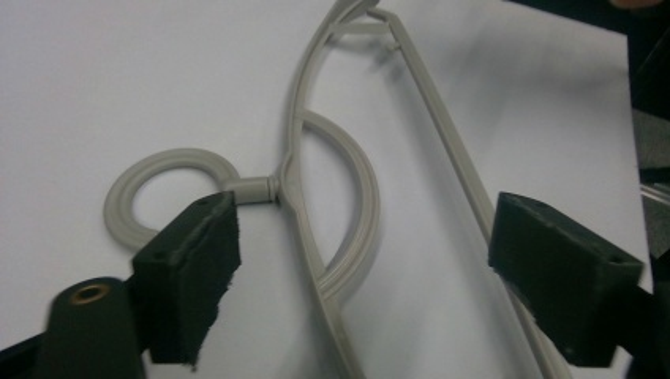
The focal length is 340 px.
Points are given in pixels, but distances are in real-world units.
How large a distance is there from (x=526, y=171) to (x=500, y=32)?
0.181 meters

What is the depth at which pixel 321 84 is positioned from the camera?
0.833ft

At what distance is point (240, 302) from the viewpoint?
15.5 cm

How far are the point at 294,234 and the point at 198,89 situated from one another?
0.133 m

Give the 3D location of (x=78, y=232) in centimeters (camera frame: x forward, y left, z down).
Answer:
(16.5, 12.4, 2.1)

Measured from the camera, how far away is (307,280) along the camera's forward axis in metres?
0.164

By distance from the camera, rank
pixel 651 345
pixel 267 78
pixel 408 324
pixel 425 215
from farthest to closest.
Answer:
pixel 267 78, pixel 425 215, pixel 408 324, pixel 651 345

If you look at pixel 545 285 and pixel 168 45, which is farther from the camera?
pixel 168 45

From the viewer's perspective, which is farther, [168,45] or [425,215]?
[168,45]

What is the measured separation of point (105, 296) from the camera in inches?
2.46

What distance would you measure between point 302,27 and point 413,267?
228 millimetres

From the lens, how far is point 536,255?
0.080 meters

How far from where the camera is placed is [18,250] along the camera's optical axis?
6.17 inches

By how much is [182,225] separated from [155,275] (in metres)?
0.017

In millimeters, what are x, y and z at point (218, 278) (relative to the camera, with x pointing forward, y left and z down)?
(85, 29, 22)

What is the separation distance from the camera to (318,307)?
0.154 m

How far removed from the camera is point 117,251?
0.161 meters

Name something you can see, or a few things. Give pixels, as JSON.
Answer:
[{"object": "hanger", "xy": [289, 169]}, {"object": "hook ring", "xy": [169, 158]}]
